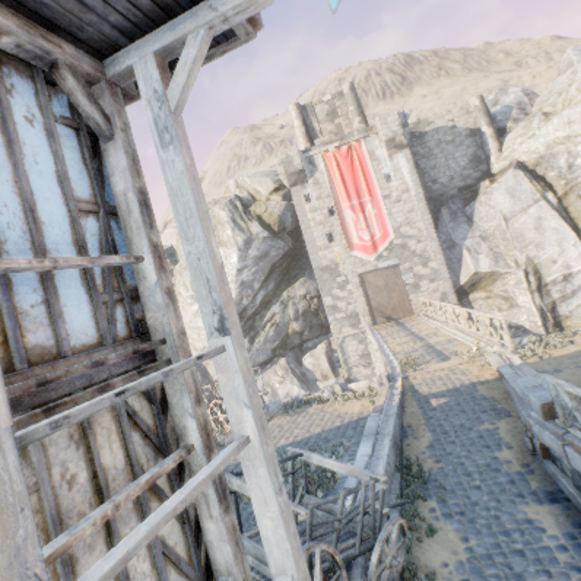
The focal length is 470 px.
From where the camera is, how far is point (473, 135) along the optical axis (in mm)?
37868

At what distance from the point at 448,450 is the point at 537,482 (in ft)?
7.37

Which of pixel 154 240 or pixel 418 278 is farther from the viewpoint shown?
pixel 418 278

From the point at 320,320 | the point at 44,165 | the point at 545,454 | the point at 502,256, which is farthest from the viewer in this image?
the point at 320,320

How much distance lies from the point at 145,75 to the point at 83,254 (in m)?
1.88

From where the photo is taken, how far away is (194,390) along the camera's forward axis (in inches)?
181

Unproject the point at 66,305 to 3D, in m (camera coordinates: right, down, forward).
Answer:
(-1.89, 0.13, 3.70)

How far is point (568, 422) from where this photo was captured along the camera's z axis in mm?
9710

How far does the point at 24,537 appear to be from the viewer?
1.85m

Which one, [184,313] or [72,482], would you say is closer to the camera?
[72,482]

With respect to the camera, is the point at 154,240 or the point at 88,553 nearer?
the point at 88,553

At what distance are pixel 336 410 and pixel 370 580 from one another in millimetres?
9056

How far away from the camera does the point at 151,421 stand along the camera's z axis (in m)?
4.40

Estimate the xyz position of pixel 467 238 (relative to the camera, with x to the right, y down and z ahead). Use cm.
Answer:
(1255, -387, 3619)

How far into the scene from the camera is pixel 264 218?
1535 inches

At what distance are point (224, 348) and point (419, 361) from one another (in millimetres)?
16282

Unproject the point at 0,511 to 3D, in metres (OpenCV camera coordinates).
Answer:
(-1.18, 0.90, 1.78)

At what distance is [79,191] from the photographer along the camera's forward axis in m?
4.23

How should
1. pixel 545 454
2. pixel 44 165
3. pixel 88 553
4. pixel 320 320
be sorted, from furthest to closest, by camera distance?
1. pixel 320 320
2. pixel 545 454
3. pixel 44 165
4. pixel 88 553

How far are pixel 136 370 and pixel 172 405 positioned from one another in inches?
25.8

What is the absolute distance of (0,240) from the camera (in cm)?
322

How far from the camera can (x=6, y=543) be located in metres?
1.77

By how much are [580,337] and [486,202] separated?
68.5 feet
